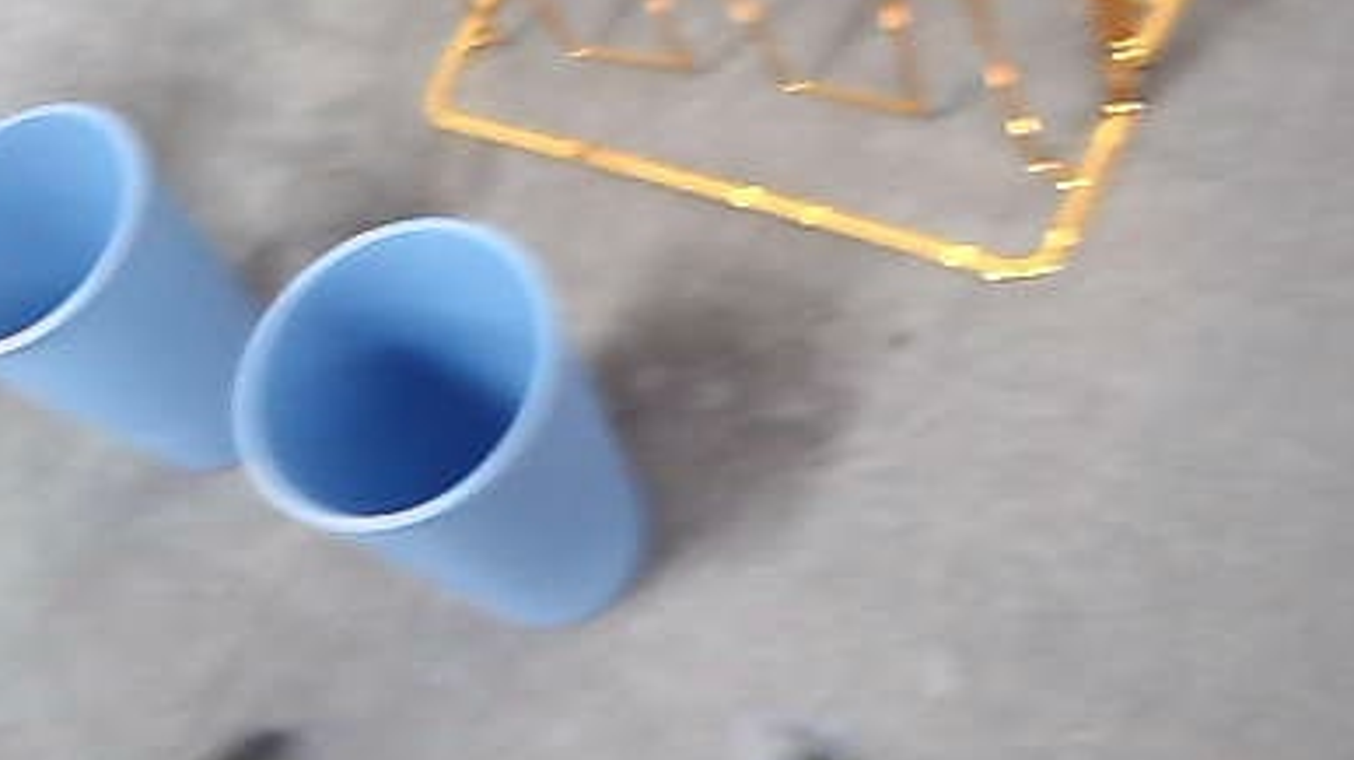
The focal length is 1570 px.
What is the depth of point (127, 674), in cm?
49.6
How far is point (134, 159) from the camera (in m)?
0.45
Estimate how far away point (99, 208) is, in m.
0.48
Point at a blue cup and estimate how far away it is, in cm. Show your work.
Pixel: (421, 411)
Edge pixels: (337, 250), (509, 618)
Span in the image = √((509 - 337)² + (618 - 250)²) = 406 px
Real span ≈ 11.0 cm
Distance from the camera = focal length · real span / span in the image = 1570 · 11.0 / 406 = 42.5 cm
